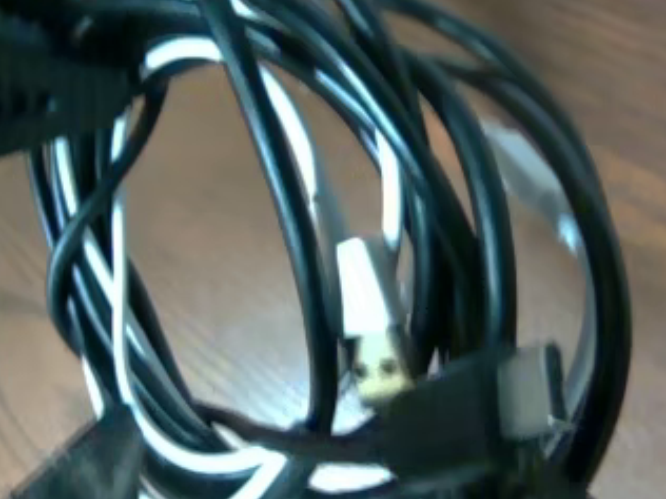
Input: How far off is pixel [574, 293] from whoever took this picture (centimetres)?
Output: 29.5 centimetres.
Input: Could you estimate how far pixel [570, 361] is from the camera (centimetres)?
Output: 29.0 centimetres.
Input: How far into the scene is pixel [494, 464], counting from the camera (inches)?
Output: 3.0 inches.
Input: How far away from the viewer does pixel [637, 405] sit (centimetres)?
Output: 28.1 centimetres.
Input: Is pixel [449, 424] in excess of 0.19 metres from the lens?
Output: Nope.
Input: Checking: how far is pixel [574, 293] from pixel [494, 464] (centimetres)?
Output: 23.3 centimetres.
